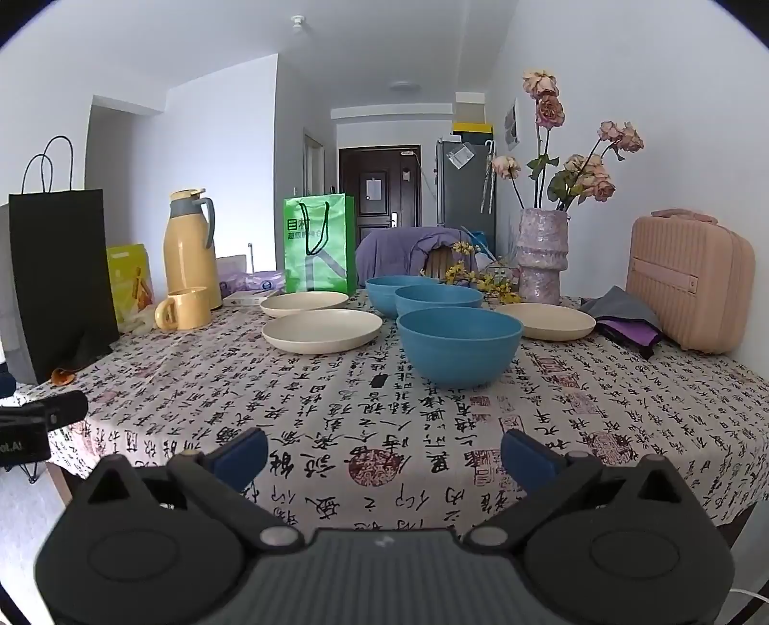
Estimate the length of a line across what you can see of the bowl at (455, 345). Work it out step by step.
Physical size ~ 12.4 cm
Opposite edges: (402, 347), (517, 347)
Size in the image = 517 - 402 = 115 px
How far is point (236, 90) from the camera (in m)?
2.497
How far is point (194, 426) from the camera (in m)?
0.315
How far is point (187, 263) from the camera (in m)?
0.746
